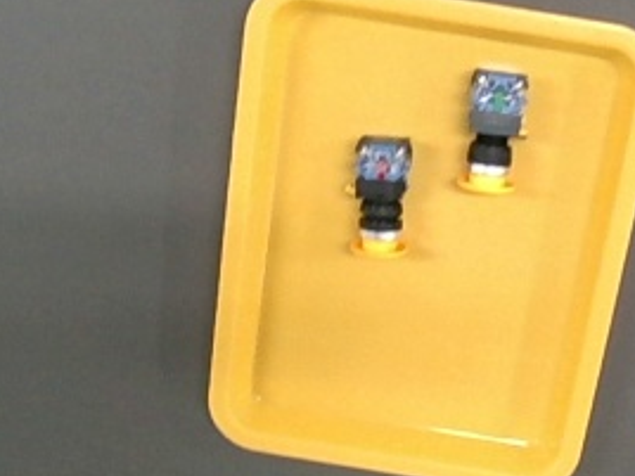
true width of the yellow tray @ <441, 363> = 26.6 cm
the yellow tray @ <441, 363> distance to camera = 66.4 cm
